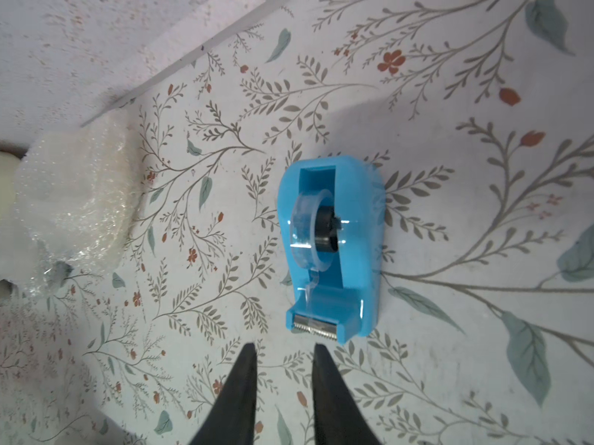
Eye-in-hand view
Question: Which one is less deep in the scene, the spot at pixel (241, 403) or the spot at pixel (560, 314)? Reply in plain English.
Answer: the spot at pixel (241, 403)

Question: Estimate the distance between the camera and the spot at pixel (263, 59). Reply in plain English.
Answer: I'd say 0.206 m.

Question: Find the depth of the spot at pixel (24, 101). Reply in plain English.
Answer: Approximately 0.343 m.

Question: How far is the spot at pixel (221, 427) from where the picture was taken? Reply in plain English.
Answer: Maybe 0.060 m.

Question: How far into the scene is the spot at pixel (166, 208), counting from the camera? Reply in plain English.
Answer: Roughly 0.263 m.

